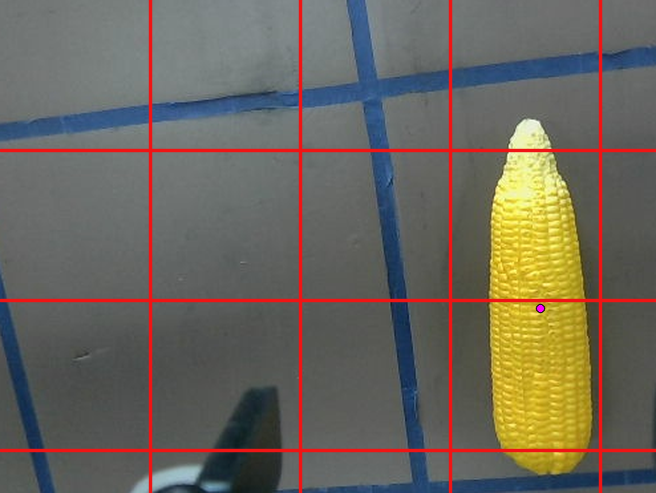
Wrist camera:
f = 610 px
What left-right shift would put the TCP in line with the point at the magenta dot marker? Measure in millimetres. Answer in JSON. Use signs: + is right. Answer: {"right_mm": 49}
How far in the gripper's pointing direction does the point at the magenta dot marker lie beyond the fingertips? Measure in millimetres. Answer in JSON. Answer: {"result_mm": 137}
